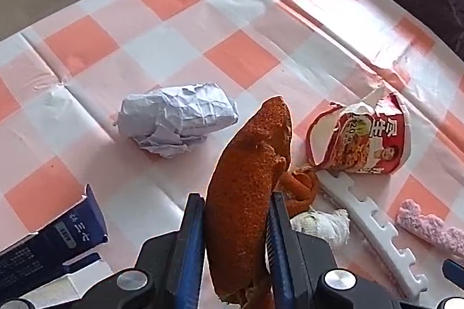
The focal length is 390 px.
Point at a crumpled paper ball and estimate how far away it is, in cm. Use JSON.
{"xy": [176, 118], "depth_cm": 27.2}
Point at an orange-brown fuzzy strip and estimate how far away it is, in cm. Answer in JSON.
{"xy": [246, 198], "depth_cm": 11.1}
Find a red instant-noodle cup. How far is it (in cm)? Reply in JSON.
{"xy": [361, 140], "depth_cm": 30.9}
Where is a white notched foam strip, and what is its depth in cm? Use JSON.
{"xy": [377, 232], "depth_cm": 28.9}
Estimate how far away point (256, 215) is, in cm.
11.0
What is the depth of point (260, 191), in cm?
11.3
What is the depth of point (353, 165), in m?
0.315
